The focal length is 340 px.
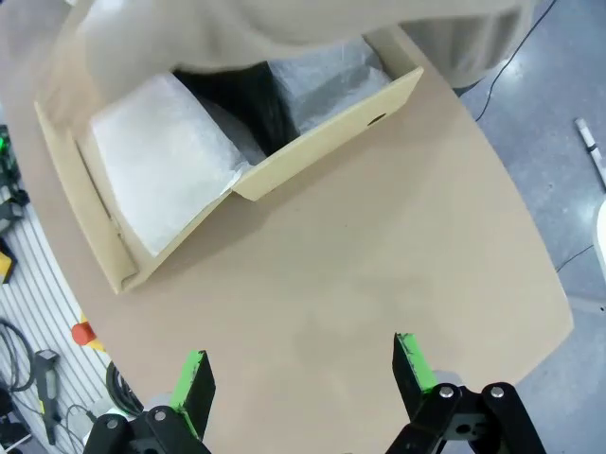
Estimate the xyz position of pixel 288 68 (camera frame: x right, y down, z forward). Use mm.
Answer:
(-15, -179, 342)

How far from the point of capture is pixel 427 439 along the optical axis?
3.09 inches

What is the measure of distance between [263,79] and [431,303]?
0.328m

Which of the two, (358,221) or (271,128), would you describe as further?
(358,221)

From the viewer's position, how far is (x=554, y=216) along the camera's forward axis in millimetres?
1257

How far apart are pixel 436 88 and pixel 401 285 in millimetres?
258

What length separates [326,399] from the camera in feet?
1.343

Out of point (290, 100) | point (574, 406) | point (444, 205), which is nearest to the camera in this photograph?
point (290, 100)

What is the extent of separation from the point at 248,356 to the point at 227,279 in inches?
3.97

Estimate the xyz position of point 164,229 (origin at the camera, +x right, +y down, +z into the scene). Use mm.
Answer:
(-143, -7, 339)

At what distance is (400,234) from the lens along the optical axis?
1.324 feet

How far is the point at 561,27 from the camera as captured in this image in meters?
1.254

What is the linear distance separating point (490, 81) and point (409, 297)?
1.345 metres

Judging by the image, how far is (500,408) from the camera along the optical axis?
0.081 meters

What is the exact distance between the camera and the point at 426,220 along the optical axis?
402mm

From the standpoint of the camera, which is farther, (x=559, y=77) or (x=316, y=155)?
(x=559, y=77)

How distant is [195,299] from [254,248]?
10.0 centimetres

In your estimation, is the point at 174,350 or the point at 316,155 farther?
the point at 174,350

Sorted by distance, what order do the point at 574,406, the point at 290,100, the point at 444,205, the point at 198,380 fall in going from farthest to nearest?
the point at 574,406
the point at 444,205
the point at 290,100
the point at 198,380

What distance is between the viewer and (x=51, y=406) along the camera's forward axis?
1.800 ft

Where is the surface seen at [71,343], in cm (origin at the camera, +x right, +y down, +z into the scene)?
(-46.9, 22.0, 56.8)

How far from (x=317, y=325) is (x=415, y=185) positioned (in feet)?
0.679

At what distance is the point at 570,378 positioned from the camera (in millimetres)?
1243
